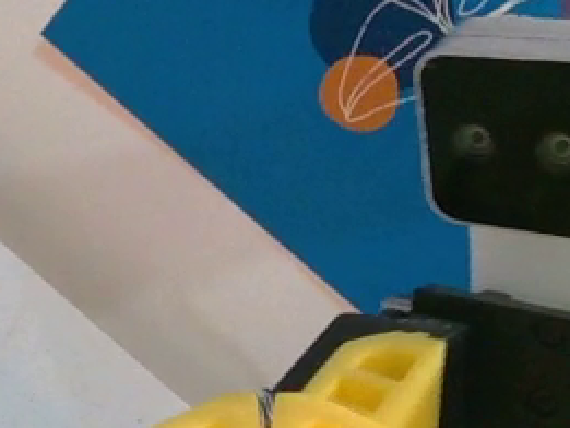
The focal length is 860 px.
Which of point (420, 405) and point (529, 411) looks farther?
point (529, 411)

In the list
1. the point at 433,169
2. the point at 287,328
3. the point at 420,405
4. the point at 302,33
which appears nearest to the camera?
the point at 420,405

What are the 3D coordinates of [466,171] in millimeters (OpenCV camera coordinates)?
(39, -10, 189)

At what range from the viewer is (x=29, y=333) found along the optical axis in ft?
1.95

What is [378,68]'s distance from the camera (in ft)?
2.18

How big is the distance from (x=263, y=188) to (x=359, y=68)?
0.12m

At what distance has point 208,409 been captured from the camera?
0.09m

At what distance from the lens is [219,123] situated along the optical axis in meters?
0.69

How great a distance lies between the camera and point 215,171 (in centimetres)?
69.8

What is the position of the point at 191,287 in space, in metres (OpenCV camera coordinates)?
(-0.078, 0.059, 0.722)

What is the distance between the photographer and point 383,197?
0.69 m

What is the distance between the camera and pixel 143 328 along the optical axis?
0.73 m

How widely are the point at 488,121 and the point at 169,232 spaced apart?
1.807 ft

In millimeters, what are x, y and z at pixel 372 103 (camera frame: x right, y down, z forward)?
(68, -87, 672)

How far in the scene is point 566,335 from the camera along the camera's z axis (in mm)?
188

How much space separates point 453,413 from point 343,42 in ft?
1.65

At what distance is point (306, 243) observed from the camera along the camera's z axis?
2.307 feet

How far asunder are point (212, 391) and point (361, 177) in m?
0.22

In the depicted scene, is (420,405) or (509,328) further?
(509,328)

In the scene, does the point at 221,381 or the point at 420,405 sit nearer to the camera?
the point at 420,405

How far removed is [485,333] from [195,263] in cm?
53.3

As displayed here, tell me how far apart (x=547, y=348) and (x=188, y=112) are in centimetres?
52.8

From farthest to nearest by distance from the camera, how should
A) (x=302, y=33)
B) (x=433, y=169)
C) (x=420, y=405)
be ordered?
(x=302, y=33), (x=433, y=169), (x=420, y=405)
